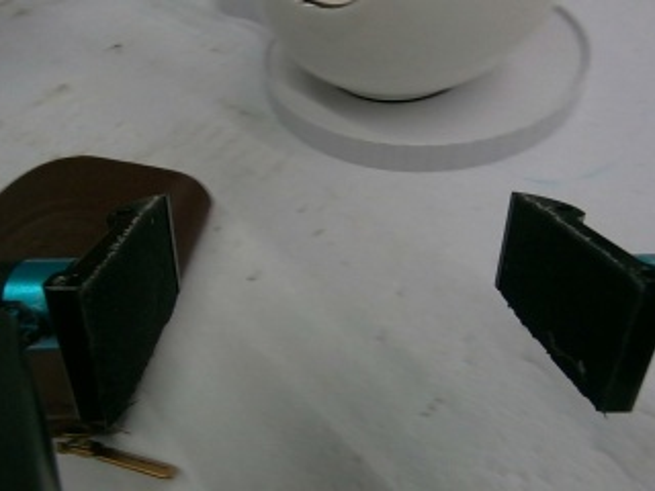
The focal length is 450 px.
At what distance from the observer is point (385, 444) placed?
0.134 m

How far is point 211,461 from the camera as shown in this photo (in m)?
0.134

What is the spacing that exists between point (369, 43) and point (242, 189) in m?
0.083

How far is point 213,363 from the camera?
0.503 feet

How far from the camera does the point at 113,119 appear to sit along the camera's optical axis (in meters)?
0.246

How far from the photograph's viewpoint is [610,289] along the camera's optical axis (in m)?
0.077

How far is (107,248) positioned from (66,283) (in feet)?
0.042

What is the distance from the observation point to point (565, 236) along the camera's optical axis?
8.7 centimetres

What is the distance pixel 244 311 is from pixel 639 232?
0.497 feet

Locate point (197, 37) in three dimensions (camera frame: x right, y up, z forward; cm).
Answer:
(-8.8, 14.0, 29.3)

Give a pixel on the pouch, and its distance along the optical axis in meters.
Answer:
(64,215), 0.182 meters

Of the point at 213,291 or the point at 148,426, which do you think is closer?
the point at 148,426

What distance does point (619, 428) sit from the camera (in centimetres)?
13.3

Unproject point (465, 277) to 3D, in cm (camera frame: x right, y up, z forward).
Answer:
(5.1, -1.2, 16.7)

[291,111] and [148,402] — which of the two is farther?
[291,111]

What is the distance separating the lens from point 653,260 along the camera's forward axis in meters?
0.084

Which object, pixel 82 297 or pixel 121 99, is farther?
pixel 121 99

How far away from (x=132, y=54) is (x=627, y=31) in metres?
0.298
